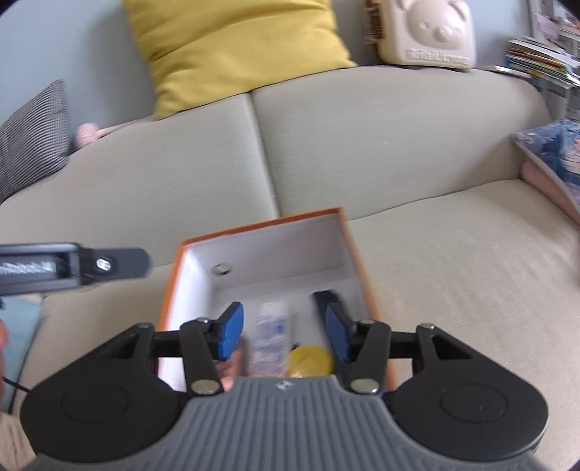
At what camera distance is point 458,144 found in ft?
1.59

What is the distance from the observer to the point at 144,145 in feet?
1.42

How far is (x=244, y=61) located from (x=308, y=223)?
1.086 feet

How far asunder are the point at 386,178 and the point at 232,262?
1.090ft

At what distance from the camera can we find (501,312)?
0.29 m

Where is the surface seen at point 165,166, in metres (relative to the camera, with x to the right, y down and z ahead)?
(-0.242, -0.146, 0.448)

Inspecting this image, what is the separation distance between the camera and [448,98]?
444mm

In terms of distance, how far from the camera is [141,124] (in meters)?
0.43

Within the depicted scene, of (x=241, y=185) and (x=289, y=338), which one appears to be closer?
(x=289, y=338)

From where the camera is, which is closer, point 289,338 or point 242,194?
point 289,338

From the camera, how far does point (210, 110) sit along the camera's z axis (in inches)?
16.52

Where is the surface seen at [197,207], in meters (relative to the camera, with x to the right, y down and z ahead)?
(-0.184, -0.072, 0.482)

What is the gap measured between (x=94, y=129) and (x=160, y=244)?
33.4cm

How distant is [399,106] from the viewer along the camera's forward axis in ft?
1.44

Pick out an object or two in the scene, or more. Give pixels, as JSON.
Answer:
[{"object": "dark bottle", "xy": [326, 298]}, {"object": "orange box", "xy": [347, 232]}, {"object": "grey checked cushion", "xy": [32, 141]}]

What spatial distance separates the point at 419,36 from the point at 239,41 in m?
0.37

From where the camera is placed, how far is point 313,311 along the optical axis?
0.35 metres
